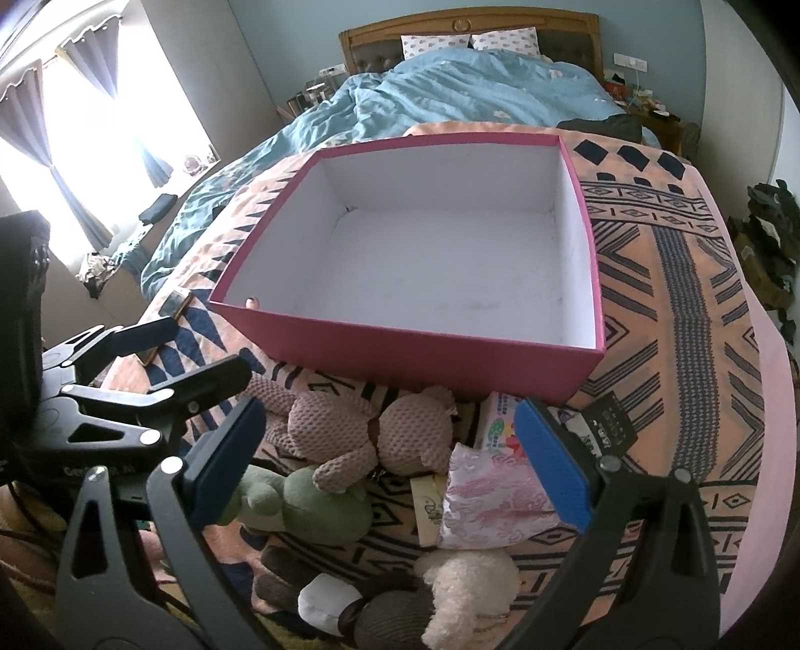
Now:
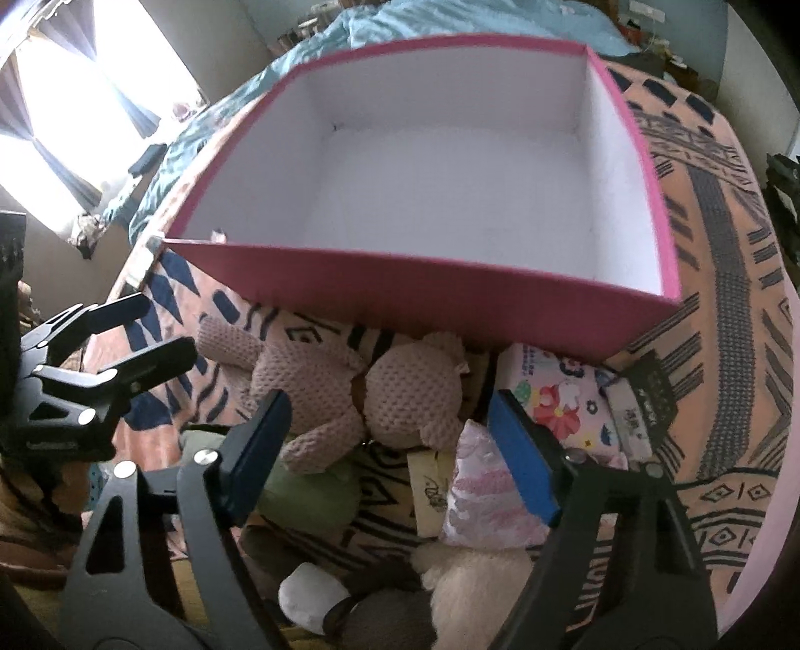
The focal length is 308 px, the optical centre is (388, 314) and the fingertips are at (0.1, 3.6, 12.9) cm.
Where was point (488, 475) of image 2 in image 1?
[471, 483]
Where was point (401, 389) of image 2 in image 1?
[406, 426]
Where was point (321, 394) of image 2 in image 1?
[345, 431]
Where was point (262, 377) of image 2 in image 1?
[298, 417]
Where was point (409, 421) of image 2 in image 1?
[412, 449]
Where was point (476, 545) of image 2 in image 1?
[466, 544]
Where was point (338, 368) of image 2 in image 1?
[357, 413]
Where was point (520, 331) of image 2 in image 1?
[496, 383]
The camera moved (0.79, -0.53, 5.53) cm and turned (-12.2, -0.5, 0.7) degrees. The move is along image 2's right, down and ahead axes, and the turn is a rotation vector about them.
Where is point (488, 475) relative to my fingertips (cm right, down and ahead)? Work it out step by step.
In image 1: (471, 483)
Lens distortion: too large to triangulate
Depth by eye ≈ 11.5 cm
Right of the camera ≈ 4.3 cm
Down from the camera ≈ 7.0 cm
From the fingertips = (right, down, depth) - fingertips = (4.3, 7.0, 11.5) - (0.1, 3.6, 12.9) = (4.2, 3.4, -1.4) cm
Between the fingers? no
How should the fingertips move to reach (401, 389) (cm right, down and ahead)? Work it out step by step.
In image 1: (406, 426)
Lens distortion: too large to triangulate
Depth by eye ≈ 14.6 cm
Right of the camera = (x - centre x) × depth / focal length = (401 - 388) × 14.6 / 308 = 0.6 cm
Down from the camera = (y - centre y) × depth / focal length = (389 - 314) × 14.6 / 308 = 3.6 cm
From the fingertips = (right, down, depth) - fingertips = (0.6, 3.6, 14.6) - (0.1, 3.6, 12.9) = (0.5, 0.0, 1.7) cm
Between the fingers? no
